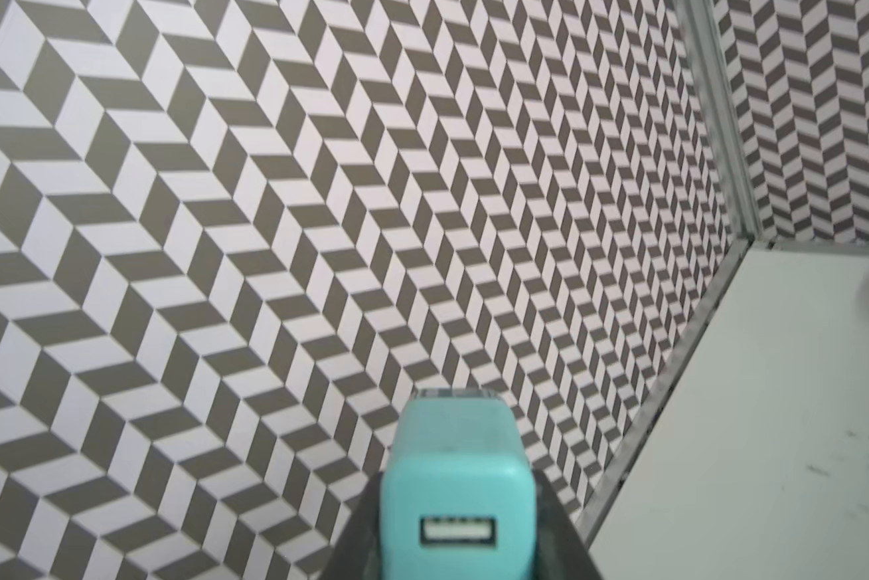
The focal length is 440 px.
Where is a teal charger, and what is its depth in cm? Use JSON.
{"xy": [457, 488], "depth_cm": 7.3}
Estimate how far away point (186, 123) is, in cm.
27.0
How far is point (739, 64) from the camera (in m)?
0.608
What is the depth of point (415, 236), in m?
0.373
